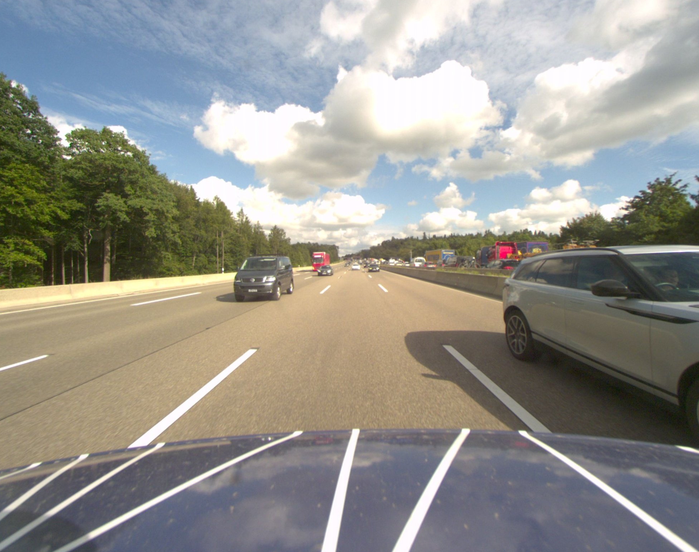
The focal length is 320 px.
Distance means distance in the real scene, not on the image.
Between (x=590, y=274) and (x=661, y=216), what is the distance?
52.5 m

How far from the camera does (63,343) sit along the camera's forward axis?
7792 mm

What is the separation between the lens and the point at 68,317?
38.9ft

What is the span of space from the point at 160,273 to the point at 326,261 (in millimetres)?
31795

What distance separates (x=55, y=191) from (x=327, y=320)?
5109 centimetres

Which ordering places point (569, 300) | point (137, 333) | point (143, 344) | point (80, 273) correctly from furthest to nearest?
point (80, 273), point (137, 333), point (143, 344), point (569, 300)

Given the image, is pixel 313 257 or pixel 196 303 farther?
pixel 313 257

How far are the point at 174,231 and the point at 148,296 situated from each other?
34.6 meters

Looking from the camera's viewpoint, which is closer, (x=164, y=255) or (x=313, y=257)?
(x=164, y=255)

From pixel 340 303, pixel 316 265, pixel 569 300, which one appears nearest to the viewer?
pixel 569 300

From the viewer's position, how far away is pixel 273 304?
13.9 meters

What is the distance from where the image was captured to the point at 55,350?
7049mm

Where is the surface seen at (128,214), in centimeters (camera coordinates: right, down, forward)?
(-3207, -897, 4775)

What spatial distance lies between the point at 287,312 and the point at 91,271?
64.3 m

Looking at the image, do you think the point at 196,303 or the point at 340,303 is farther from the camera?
the point at 196,303

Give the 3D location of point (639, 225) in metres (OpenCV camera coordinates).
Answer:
(35.48, -6.13, 38.73)

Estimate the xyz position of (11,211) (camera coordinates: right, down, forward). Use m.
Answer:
(-34.60, -6.64, 33.88)

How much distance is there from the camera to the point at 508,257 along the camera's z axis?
35.8 metres

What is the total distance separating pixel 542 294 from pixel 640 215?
172ft

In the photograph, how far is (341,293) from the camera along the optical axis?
18.1m

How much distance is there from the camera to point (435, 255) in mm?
66642

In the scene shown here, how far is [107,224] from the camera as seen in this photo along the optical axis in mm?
44565

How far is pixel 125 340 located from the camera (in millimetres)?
7840
